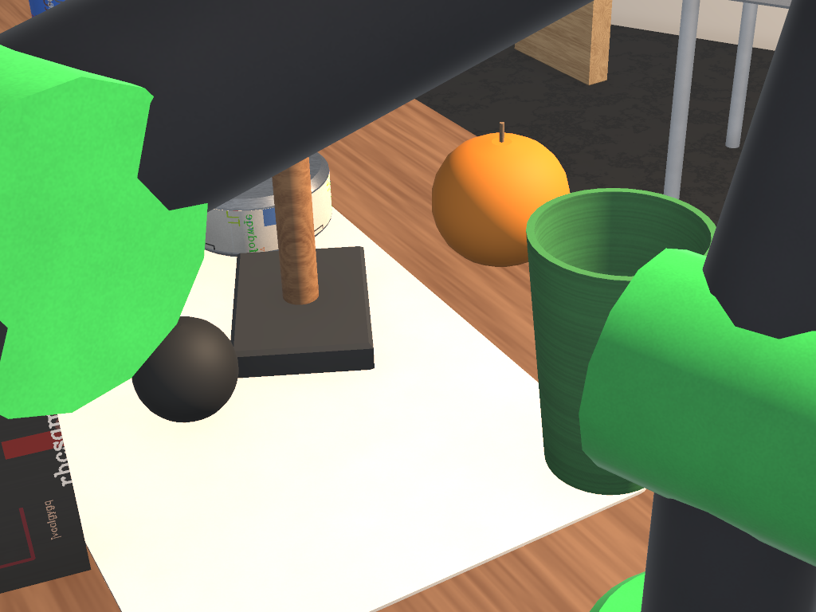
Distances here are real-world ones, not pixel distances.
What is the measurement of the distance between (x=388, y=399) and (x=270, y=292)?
3.56 inches

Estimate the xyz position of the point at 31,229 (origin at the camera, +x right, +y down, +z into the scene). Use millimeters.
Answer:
(-66, -13, 217)

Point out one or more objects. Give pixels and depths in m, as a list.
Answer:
- ball (189, 372): 0.510 m

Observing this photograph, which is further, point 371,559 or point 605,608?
point 371,559

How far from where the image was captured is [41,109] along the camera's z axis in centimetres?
21.1

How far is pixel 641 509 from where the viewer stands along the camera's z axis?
1.595 feet

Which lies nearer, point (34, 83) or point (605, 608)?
point (34, 83)

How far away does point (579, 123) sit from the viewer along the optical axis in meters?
2.624

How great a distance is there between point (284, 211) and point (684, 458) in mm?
295

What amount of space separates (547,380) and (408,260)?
0.195m

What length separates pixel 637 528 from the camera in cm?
47.7

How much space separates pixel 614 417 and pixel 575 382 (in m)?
0.143

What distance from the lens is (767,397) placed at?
0.967ft

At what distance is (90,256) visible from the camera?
0.230m

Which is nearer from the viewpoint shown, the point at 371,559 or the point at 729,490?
the point at 729,490

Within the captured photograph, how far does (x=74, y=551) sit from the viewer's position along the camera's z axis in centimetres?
45.4

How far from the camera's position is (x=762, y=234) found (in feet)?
0.994

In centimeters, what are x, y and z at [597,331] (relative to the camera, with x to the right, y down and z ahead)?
(6.8, 0.9, 44.2)
